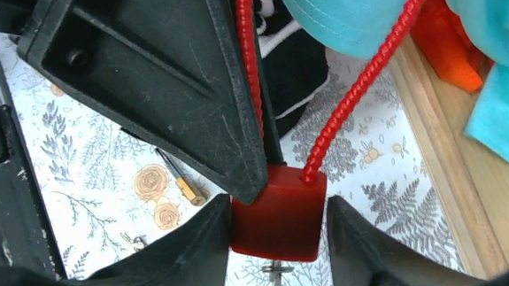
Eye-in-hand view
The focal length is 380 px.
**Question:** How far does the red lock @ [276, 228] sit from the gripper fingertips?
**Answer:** 1.8 cm

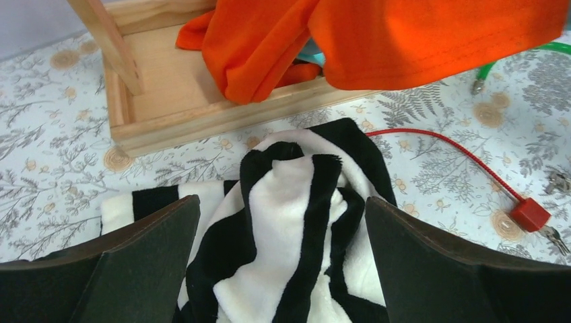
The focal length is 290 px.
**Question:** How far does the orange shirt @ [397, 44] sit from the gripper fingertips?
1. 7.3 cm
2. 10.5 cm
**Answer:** 2

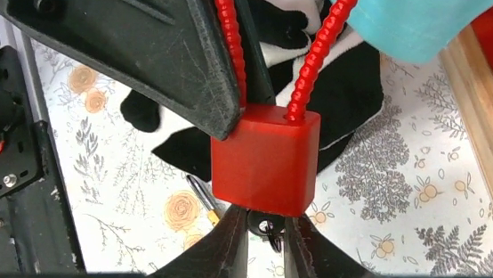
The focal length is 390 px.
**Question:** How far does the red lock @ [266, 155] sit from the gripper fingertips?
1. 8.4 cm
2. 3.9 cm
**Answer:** 2

